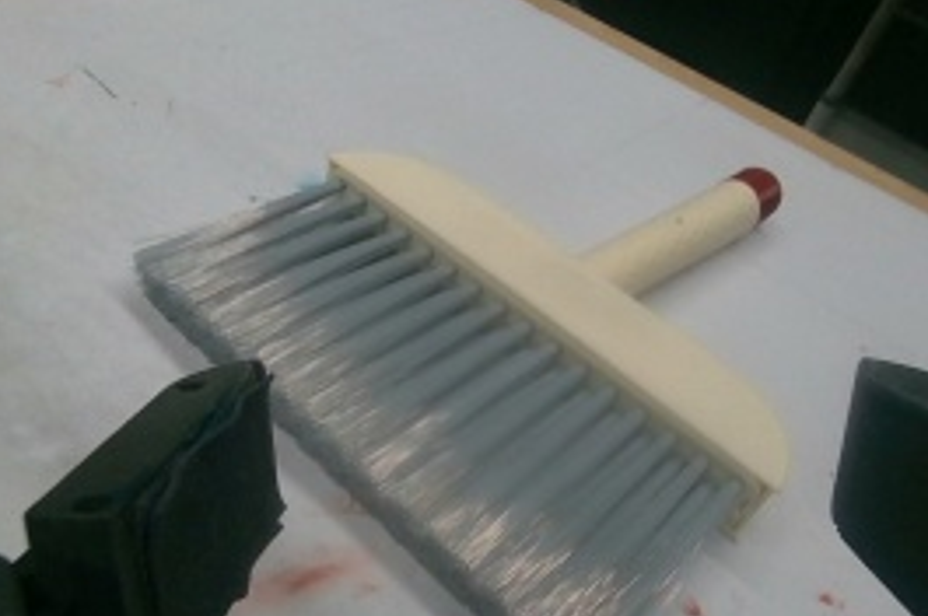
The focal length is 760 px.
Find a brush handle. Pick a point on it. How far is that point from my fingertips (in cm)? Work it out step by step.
Where the fingertips would meet: at (556, 425), depth: about 11.2 cm
Brush handle: at (660, 250), depth: about 25.3 cm
Forward = object depth - fingertip depth = 25.3 - 11.2 = 14.1 cm
Right of the fingertips: about 4.6 cm
Down from the fingertips: about -5.0 cm
Distance = sqrt(forward^2 + right^2 + down^2) = sqrt(14.1^2 + 4.6^2 + (-5.0)^2) = 15.7 cm
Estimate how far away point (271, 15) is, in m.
0.350
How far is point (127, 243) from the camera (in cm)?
21.2
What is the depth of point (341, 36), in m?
0.355
